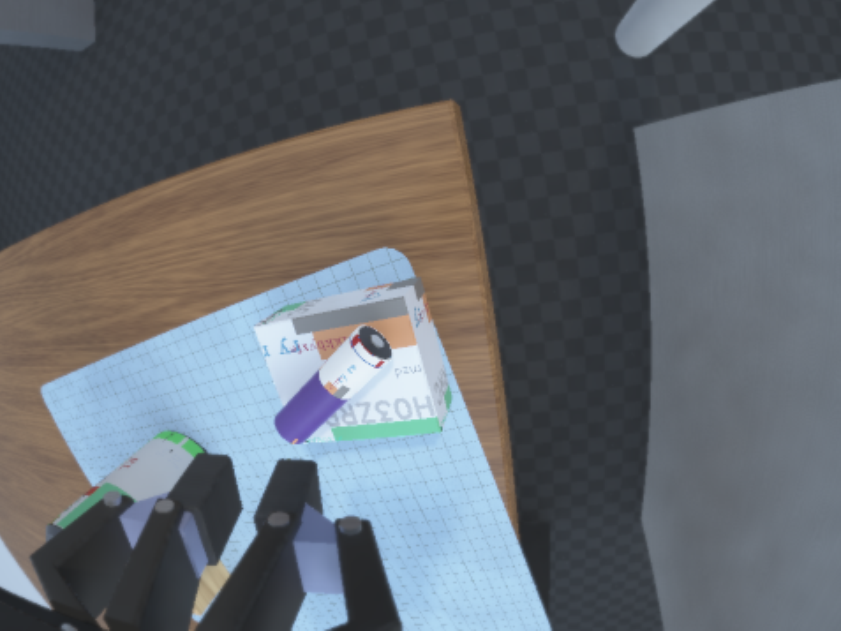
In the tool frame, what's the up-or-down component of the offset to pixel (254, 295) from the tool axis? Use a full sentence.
To line the gripper up with pixel (254, 295) in its own frame, it must move 1 inch up.
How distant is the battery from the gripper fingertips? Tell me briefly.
Straight-line range from the fingertips to the battery: 3 inches.
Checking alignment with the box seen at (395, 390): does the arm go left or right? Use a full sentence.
To line up with the box seen at (395, 390), the gripper must shift right.
